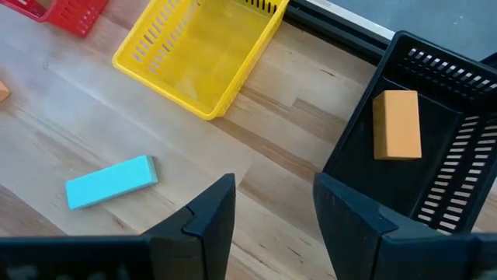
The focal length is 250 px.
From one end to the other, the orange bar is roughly 6.2 centimeters.
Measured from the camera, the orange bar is 22.0 centimeters away.
